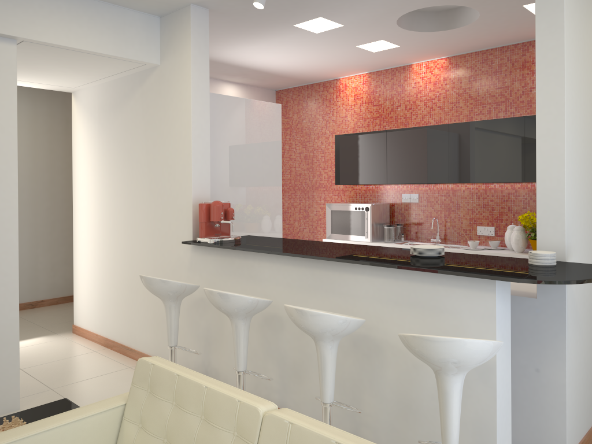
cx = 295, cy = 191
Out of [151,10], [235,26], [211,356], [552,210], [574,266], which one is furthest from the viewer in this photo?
[235,26]

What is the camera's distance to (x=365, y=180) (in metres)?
6.44

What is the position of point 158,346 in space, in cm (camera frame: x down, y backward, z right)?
(141, -466, -126)

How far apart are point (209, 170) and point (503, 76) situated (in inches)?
134

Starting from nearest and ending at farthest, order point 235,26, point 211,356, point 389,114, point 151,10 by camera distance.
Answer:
point 211,356 → point 151,10 → point 235,26 → point 389,114

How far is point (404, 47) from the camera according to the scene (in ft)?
18.6

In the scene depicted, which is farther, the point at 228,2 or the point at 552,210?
the point at 228,2

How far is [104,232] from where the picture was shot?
17.6 feet

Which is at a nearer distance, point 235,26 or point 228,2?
point 228,2

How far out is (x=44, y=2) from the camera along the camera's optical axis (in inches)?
153

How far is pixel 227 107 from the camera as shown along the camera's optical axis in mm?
4788

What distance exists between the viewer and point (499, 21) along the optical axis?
15.8 feet

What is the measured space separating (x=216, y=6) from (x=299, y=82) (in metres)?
3.24

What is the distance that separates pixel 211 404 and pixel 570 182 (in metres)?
2.35

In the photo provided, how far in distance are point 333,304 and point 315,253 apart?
344mm

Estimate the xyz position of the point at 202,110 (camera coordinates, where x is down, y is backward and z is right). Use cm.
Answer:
(-70, -436, -80)

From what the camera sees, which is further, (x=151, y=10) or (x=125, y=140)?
(x=125, y=140)

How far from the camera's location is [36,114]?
718 cm

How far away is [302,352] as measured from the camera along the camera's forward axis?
3.44 m

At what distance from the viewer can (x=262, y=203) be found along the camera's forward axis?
201 inches

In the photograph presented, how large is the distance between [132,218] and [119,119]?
3.33ft

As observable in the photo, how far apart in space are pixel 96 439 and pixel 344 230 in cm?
472

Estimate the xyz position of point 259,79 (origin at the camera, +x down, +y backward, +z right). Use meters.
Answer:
(-1.59, -7.24, -0.51)
